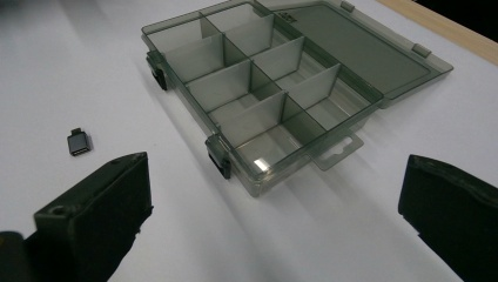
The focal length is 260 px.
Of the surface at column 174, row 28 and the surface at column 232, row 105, the surface at column 232, row 105 is lower.
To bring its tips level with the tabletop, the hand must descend 9.1 cm.
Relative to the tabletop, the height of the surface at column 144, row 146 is 0.0 cm.
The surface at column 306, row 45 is 3.5 cm above the tabletop.
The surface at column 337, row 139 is 3.7 cm above the tabletop.
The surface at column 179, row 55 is 3.6 cm above the tabletop.
